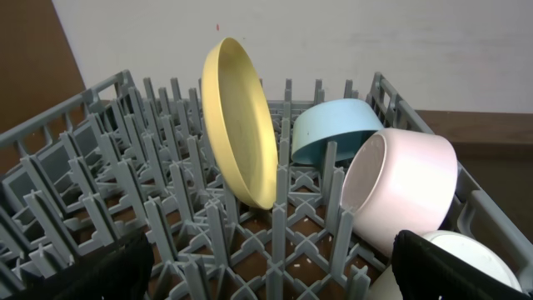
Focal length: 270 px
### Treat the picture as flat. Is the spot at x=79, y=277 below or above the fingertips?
Below

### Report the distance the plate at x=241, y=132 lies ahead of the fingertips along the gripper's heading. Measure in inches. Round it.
9 in

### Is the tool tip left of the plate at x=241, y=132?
No

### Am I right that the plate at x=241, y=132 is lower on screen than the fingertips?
No

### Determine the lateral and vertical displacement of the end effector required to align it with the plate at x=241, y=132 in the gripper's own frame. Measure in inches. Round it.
1 in left / 2 in down

